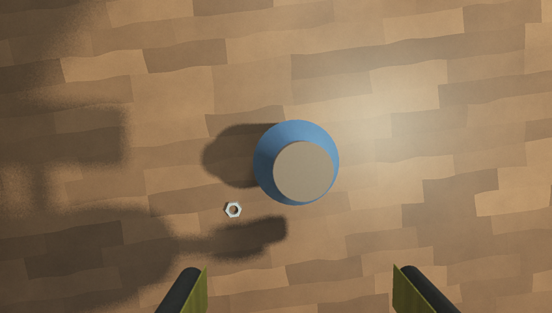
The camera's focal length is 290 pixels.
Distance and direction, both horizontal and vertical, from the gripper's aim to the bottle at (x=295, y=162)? 0.2 centimetres to the left, 6.1 centimetres up.
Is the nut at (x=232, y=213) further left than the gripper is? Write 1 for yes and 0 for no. 1
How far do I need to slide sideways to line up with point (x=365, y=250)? 7.2 centimetres to the right.
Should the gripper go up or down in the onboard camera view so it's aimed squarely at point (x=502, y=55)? Up.
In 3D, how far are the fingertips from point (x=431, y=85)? 21.5 centimetres.
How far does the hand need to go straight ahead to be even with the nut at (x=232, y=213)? 11.8 centimetres.
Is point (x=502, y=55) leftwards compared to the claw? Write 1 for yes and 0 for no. 0
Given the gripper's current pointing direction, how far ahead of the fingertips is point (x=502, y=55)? 13.2 centimetres.
